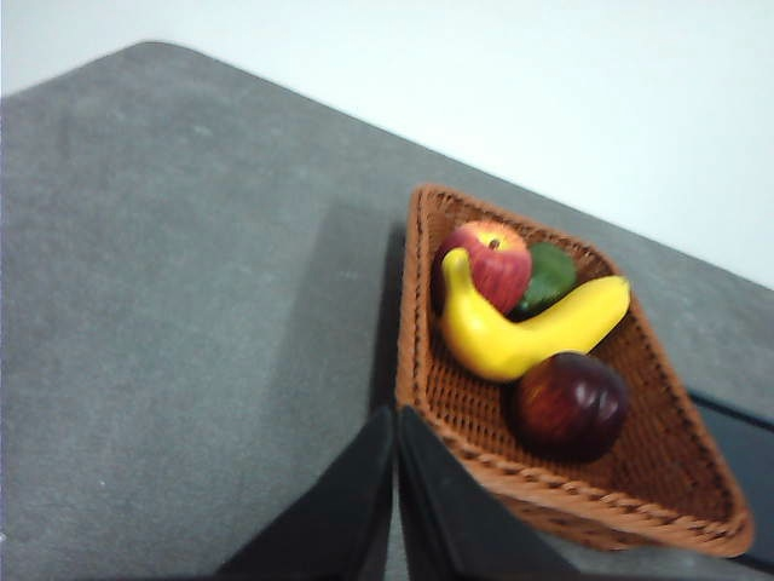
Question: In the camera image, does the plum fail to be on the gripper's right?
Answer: no

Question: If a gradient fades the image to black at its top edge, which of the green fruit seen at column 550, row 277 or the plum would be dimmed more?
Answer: the green fruit

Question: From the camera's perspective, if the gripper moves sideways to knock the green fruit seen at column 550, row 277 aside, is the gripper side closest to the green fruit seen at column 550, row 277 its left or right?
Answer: right

